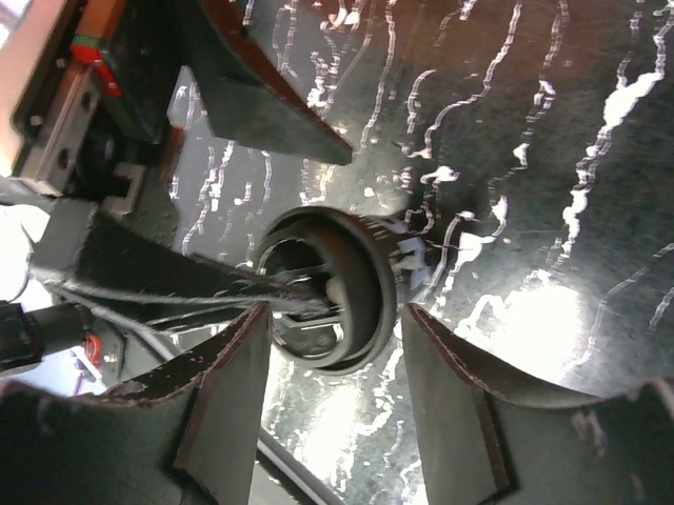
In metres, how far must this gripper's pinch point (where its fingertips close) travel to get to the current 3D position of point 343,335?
0.045

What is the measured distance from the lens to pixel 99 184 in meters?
0.150

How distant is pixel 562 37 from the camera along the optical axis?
0.213 meters

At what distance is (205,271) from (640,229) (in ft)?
0.690

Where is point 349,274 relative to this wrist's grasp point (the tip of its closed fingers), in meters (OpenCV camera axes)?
(0.005, -0.012, 0.038)

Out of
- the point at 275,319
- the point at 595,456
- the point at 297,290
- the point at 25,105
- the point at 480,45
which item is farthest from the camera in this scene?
the point at 480,45

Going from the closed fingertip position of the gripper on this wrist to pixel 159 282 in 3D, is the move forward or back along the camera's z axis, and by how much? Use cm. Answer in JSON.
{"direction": "back", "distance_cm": 1.8}

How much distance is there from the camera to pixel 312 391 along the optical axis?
14.09 inches

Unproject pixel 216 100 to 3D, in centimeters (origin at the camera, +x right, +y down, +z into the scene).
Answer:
(-5.7, -7.2, 18.8)

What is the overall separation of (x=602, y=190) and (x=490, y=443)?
201 mm

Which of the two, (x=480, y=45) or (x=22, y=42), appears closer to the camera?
(x=22, y=42)

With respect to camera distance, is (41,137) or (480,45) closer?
(41,137)

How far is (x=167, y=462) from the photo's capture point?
60mm

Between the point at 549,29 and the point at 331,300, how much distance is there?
0.183m

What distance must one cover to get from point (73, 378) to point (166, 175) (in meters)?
0.603

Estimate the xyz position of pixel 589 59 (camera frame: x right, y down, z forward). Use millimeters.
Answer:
(127, -101, 208)

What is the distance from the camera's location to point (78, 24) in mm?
120

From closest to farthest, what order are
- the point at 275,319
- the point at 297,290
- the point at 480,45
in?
the point at 297,290
the point at 275,319
the point at 480,45

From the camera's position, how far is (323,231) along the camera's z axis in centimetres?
19.6

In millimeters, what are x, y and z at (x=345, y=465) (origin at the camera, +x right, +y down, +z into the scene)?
(4, 178, 350)

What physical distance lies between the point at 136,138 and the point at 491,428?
159 mm

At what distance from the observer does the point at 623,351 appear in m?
0.220

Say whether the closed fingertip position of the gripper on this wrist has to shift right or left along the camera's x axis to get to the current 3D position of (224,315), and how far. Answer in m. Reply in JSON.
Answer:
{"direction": "left", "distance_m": 0.053}

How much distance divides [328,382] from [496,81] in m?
0.254

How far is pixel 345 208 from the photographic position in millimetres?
307

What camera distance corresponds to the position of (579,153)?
0.217 metres

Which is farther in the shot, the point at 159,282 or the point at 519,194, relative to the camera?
the point at 519,194
